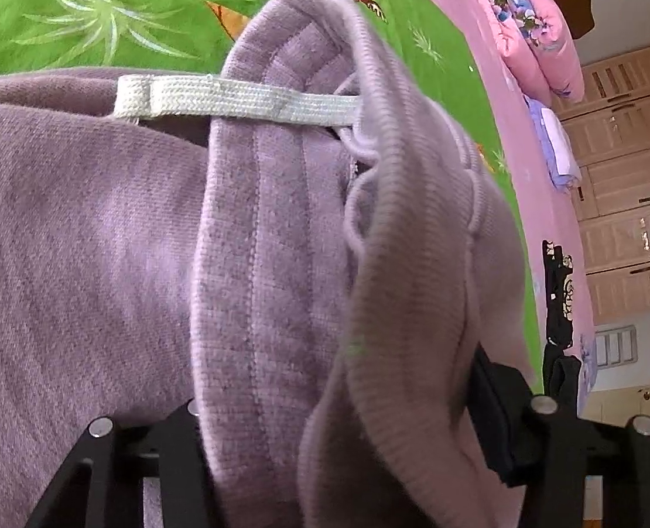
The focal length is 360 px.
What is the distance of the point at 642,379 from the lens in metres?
2.073

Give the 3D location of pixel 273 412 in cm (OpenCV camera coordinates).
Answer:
(-1.3, 3.5, 8.0)

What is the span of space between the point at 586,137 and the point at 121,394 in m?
2.925

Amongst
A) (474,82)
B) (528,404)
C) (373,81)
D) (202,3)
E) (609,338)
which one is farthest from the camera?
(609,338)

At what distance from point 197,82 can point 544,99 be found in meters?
1.695

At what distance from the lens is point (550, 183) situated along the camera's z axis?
45.56 inches

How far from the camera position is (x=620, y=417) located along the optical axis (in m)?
2.195

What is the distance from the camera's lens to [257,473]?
71 millimetres

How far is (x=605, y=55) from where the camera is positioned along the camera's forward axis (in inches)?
69.11

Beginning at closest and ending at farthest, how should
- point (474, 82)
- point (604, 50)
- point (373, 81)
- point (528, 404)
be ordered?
point (528, 404), point (373, 81), point (474, 82), point (604, 50)

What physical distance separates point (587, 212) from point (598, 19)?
140.2 centimetres

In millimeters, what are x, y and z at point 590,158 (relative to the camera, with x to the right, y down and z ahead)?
(1906, -767, 2029)

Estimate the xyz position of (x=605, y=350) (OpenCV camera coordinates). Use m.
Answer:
(2.358, 0.788, 2.352)

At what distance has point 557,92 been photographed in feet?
4.126

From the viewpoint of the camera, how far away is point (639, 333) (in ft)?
6.867

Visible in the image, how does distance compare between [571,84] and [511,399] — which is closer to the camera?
[511,399]

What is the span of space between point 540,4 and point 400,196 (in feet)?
4.847

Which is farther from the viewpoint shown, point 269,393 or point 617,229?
point 617,229

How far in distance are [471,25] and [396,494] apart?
1.200 meters

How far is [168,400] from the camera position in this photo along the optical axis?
0.292 ft

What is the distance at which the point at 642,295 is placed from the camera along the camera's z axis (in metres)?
1.792

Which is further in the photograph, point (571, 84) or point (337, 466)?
point (571, 84)

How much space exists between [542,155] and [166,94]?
4.706ft
